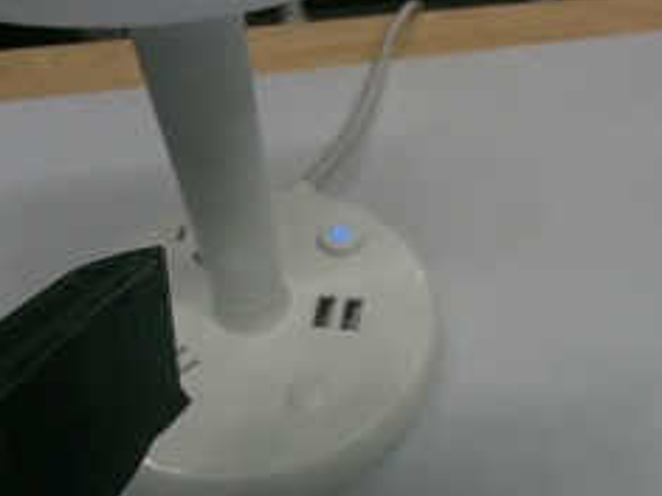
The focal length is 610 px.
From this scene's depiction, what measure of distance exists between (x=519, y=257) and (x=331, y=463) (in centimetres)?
12.5

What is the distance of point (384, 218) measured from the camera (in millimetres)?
267

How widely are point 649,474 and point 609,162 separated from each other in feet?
0.526

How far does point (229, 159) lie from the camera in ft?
0.491

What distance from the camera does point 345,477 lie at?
171 mm

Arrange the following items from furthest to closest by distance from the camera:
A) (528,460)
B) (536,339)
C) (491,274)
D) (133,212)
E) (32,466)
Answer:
(133,212)
(491,274)
(536,339)
(528,460)
(32,466)

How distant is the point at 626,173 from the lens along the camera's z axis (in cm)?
28.0

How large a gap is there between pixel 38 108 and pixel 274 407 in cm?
23.8

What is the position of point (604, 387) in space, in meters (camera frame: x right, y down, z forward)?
(0.096, 0.049, 0.203)

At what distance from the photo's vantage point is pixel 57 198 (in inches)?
11.24

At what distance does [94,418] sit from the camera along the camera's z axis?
7.5 centimetres

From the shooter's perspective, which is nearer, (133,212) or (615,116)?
(133,212)

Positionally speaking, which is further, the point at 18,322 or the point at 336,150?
the point at 336,150

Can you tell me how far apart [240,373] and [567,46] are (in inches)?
11.67

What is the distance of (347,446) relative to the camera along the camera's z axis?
0.545 feet

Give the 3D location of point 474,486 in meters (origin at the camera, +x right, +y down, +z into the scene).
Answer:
(0.044, 0.073, 0.183)

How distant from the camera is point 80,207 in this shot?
28.1 centimetres

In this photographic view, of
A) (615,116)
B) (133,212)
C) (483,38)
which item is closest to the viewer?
(133,212)

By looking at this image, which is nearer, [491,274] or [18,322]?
[18,322]

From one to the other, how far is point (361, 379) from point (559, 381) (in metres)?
0.076

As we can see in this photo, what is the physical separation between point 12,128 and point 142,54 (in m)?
0.224

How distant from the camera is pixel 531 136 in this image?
303mm

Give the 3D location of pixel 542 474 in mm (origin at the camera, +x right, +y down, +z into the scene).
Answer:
(66, 71, 184)
